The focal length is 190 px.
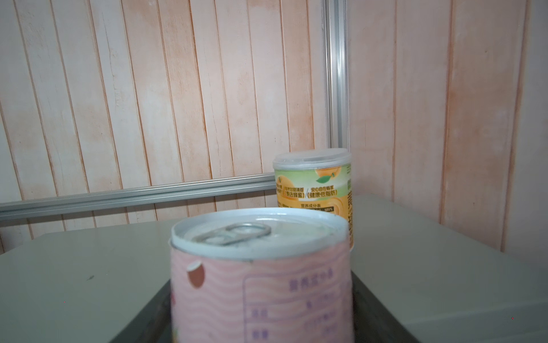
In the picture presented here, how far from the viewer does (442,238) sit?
0.19 meters

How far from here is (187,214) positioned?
0.45 metres

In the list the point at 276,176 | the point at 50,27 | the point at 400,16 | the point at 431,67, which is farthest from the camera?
the point at 50,27

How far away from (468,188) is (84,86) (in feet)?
2.15

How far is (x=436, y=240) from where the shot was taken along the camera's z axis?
184 mm

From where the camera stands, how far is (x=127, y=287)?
0.17 meters

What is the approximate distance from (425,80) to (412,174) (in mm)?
112

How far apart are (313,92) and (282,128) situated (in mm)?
98

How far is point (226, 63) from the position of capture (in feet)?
1.35

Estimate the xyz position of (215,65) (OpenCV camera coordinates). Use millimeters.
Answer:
(-98, -207, 411)

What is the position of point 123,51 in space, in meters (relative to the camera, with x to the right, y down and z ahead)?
(-0.290, -0.232, 0.404)

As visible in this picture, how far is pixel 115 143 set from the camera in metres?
0.43

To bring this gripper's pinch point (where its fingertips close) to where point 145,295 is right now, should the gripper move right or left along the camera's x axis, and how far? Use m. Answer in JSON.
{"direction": "left", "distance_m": 0.091}

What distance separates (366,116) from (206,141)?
32.6cm

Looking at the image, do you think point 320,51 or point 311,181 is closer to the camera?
point 311,181

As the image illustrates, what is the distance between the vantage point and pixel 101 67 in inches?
16.02

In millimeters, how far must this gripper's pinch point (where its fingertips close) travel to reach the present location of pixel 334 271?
52

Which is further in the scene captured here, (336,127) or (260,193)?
(260,193)

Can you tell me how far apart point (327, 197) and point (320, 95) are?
318 millimetres

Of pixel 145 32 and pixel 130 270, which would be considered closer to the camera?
pixel 130 270

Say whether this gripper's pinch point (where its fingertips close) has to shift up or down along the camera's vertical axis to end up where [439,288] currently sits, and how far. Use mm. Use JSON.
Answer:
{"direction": "down", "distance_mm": 27}

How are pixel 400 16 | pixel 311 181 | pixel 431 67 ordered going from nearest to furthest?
pixel 311 181 < pixel 431 67 < pixel 400 16

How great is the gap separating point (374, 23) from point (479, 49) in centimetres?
16.9

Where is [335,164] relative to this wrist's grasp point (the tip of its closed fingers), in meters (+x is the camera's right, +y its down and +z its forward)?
(0.064, -0.053, 0.065)

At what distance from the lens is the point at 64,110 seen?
413 millimetres

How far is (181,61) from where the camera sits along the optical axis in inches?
16.12

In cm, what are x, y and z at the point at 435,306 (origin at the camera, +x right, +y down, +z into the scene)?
(11.0, 8.1, 12.0)
